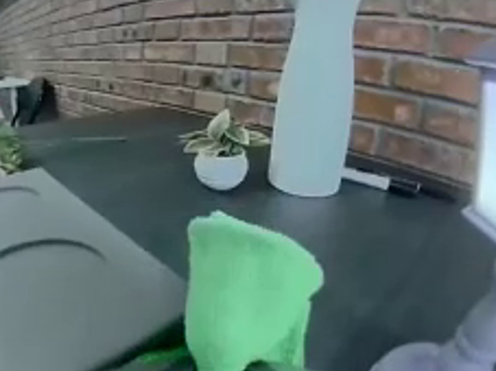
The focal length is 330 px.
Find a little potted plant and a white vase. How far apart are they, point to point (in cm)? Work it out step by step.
Little potted plant: pixel (221, 147), depth: about 35.2 cm
White vase: pixel (317, 73), depth: about 33.3 cm
Offset across the image: about 13.0 cm
Depth offset = 35.2 - 33.3 = 1.9 cm
Total distance = sqrt(offset across the image^2 + depth offset^2) = sqrt(13.0^2 + 1.9^2) = 13.1 cm
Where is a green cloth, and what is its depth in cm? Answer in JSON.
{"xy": [254, 282], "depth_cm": 10.7}
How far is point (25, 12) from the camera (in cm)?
169.3
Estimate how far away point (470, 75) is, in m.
0.40
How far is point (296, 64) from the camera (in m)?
0.35
